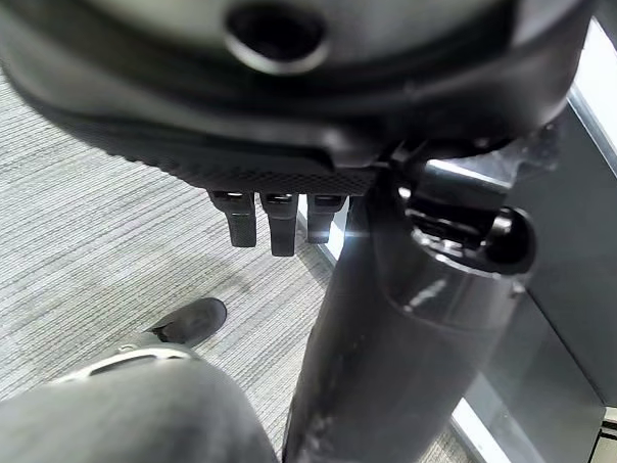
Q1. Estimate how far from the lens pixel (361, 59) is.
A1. 1.8 inches

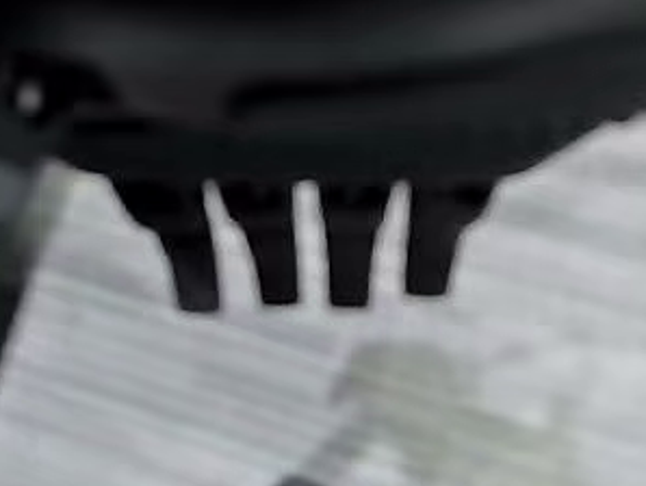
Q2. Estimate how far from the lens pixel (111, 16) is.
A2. 2.2 inches

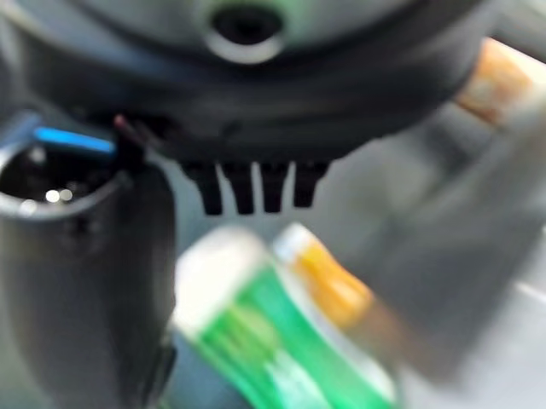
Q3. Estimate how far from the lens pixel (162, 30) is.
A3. 1.7 inches

